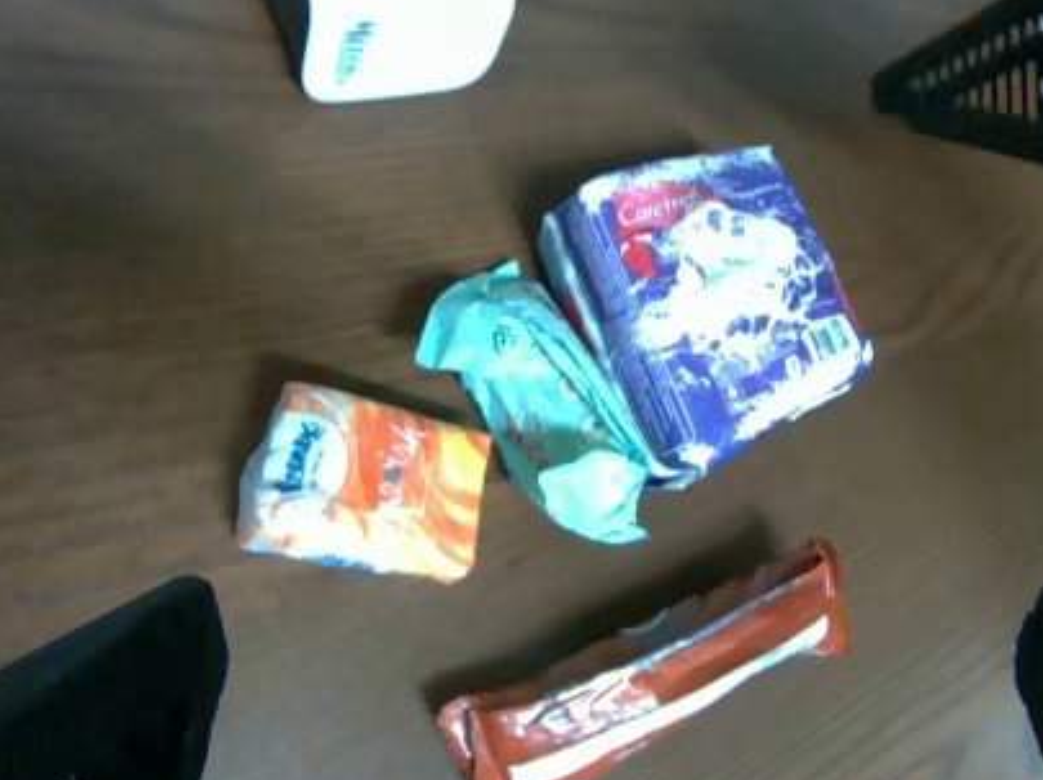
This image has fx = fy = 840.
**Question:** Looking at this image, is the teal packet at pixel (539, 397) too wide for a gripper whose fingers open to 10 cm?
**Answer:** nope

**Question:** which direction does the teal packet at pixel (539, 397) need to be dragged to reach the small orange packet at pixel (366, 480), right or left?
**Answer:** left

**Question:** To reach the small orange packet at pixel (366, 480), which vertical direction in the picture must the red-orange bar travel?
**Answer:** up

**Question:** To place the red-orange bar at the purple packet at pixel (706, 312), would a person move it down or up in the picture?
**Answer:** up

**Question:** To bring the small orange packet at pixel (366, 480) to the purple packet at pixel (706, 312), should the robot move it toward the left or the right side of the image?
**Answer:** right

